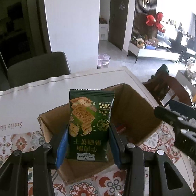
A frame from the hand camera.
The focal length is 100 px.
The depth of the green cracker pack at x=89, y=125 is 10.2 cm.
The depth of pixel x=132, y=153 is 6.6 cm.
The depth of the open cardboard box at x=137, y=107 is 26.5 cm.
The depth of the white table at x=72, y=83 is 48.3 cm.
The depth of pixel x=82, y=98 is 10.7 cm.
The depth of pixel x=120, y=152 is 7.1 cm.
